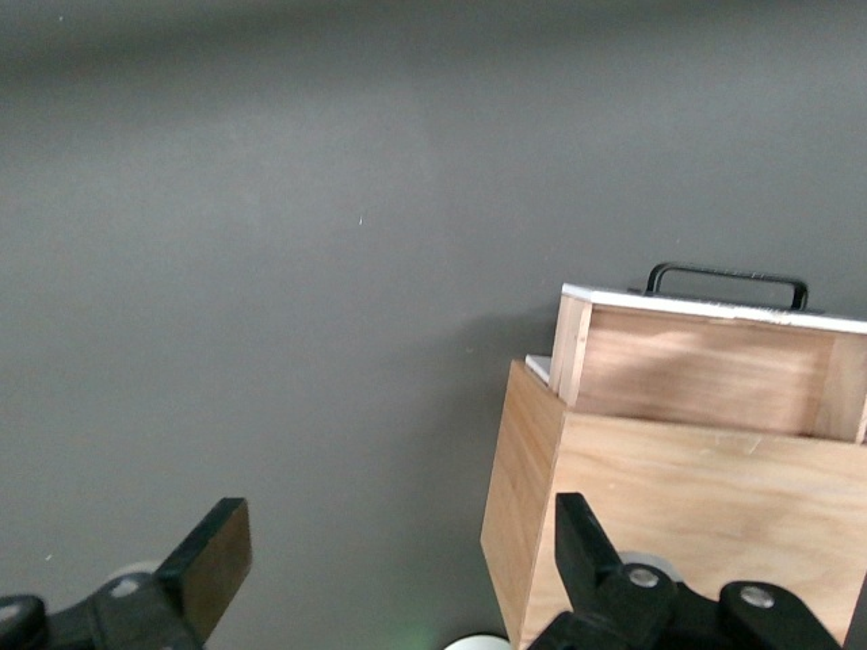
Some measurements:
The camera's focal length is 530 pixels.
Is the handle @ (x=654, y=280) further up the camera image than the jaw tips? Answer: Yes
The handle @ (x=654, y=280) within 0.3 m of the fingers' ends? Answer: No
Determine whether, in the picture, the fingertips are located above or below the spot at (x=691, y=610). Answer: Above
